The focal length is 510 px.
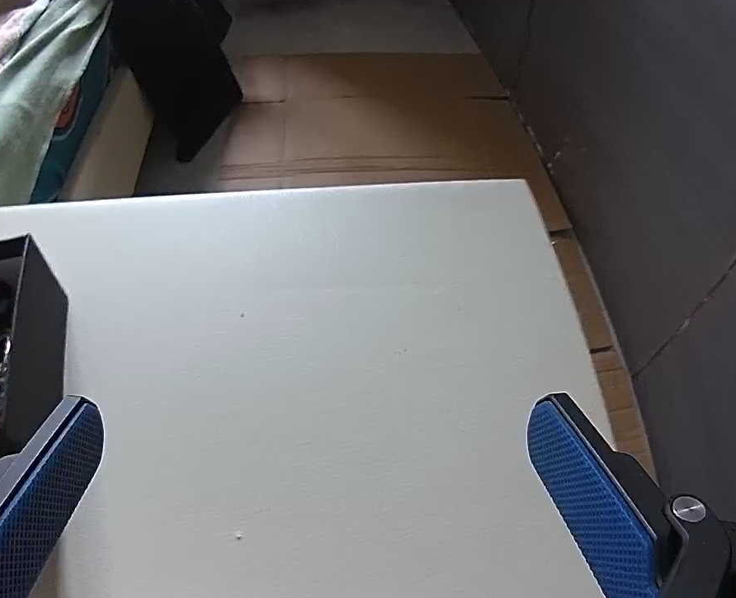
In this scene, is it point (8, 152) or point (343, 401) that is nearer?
point (343, 401)

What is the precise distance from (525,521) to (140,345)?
21.8 centimetres

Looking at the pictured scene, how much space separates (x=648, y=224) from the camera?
2.235 feet

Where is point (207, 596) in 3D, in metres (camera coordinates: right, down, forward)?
(-0.066, 0.134, 0.189)

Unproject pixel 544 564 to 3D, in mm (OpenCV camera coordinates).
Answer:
(83, 122, 201)

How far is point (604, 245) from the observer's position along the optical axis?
81.4 cm

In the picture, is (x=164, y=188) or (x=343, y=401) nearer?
(x=343, y=401)

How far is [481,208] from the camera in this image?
12.71 inches

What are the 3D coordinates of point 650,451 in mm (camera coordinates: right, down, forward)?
(437, 240, 671)

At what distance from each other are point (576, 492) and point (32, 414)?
0.731 ft

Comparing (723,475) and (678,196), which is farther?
(678,196)

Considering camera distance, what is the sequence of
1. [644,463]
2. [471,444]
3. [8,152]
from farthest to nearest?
[644,463]
[8,152]
[471,444]

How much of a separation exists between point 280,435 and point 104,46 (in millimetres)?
739

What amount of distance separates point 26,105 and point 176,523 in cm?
47.8

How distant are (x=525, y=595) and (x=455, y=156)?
0.948 metres

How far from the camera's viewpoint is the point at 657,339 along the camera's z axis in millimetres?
673

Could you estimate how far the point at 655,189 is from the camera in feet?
2.137

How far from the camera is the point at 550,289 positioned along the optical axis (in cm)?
28.6

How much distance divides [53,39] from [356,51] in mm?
931

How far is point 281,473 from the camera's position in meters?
0.226

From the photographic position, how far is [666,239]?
63.9 centimetres

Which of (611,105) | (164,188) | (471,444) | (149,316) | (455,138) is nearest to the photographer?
(471,444)

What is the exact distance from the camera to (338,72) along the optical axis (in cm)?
121.4
